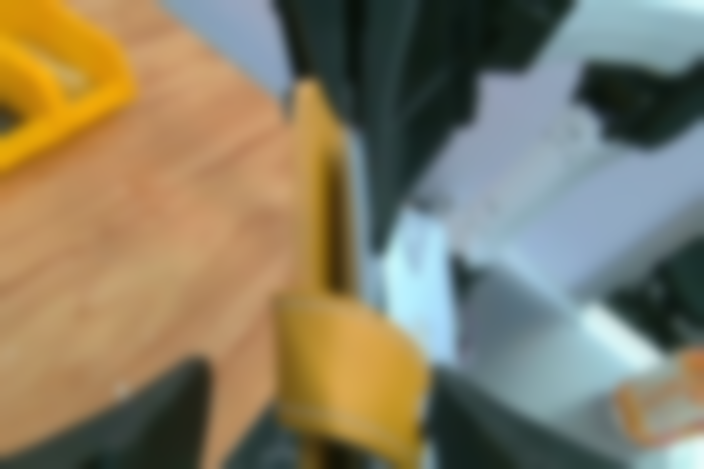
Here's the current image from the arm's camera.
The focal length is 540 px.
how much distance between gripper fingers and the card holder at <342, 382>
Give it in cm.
4.0 centimeters
